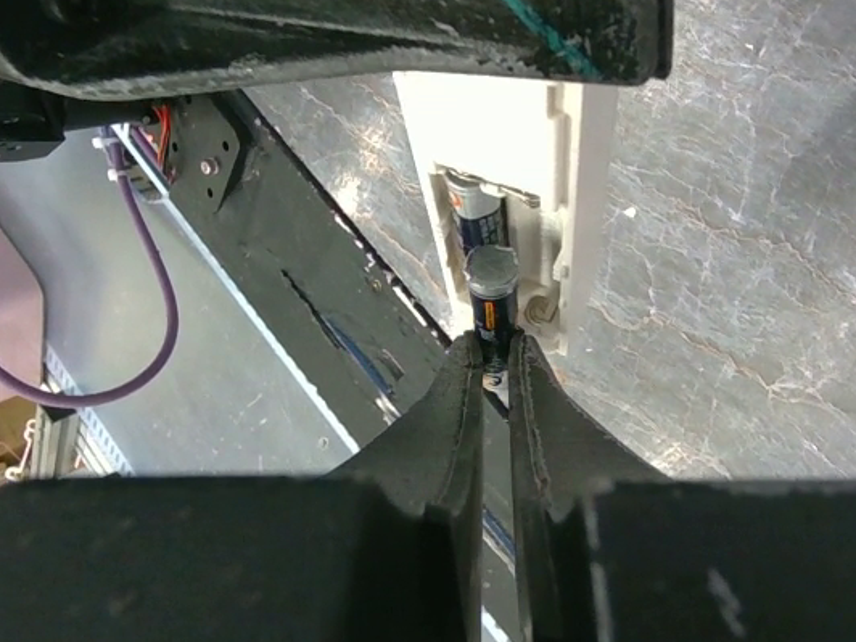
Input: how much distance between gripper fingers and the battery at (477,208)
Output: 40mm
